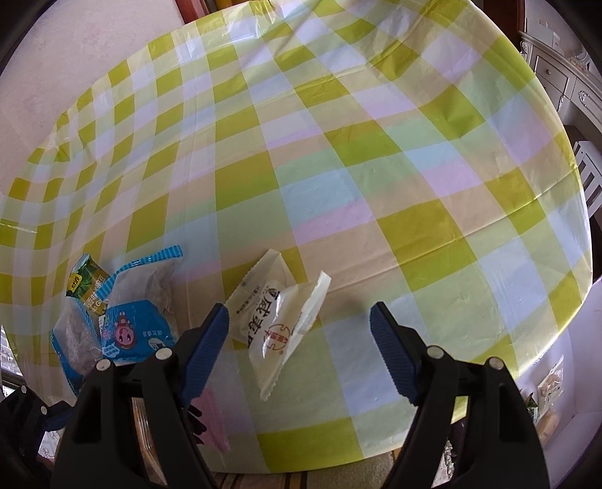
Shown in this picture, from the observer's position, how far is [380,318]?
10.2 centimetres

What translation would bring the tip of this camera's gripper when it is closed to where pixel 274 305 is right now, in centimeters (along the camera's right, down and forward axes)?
(-1.2, -1.1, -3.0)

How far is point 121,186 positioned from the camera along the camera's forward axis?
254mm

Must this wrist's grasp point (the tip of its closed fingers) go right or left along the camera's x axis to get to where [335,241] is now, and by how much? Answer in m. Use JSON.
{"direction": "right", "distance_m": 0.022}

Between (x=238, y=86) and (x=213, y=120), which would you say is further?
(x=238, y=86)

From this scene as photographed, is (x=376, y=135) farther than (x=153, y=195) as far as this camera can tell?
No

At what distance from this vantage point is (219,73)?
0.30m

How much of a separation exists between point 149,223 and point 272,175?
0.443 ft

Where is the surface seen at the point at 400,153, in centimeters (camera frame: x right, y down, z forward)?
(8.8, -8.2, 17.7)

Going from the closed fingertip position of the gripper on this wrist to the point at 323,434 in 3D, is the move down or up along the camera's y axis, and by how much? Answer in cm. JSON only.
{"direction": "down", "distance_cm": 6.7}

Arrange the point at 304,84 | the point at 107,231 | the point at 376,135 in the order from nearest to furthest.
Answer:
the point at 376,135 → the point at 107,231 → the point at 304,84

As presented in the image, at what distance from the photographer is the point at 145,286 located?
0.12 metres

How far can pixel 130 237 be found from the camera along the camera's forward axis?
197 millimetres

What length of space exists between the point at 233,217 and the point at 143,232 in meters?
0.11

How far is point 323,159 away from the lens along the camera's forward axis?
189 mm

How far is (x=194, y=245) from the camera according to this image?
6.78 inches

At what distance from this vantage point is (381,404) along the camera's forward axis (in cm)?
10.0

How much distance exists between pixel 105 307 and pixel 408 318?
216 millimetres

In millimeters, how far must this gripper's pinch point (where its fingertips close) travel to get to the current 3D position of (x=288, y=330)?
36

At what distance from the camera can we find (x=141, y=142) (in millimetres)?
293

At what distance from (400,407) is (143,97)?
1.873 ft

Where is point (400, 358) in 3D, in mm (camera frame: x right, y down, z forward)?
(38, 42, 75)

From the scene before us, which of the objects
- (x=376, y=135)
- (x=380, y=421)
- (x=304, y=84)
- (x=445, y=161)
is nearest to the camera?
(x=380, y=421)

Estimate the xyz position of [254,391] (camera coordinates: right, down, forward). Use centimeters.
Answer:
(-2.7, 8.4, 11.6)

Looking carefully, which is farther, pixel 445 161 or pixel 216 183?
pixel 216 183

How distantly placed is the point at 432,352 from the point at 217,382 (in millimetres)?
122

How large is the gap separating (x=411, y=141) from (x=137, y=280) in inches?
9.67
